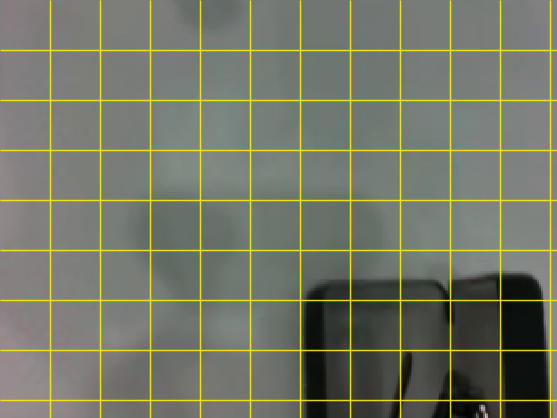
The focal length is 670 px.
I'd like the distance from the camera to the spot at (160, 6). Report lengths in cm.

It's 26.5 cm away.

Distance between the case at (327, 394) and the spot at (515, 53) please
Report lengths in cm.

I get 20.6 cm.

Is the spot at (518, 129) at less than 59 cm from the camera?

yes

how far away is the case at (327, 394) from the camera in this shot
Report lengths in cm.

27.0 cm.

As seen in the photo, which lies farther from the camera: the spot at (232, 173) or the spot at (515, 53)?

I think the spot at (515, 53).

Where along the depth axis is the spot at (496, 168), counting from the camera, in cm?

It's roughly 33.3 cm from the lens.

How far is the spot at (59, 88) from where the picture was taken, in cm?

Looks like 24.1 cm.

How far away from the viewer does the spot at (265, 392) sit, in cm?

Its depth is about 25.8 cm.

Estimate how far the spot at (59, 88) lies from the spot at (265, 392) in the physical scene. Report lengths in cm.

It's about 13.5 cm.

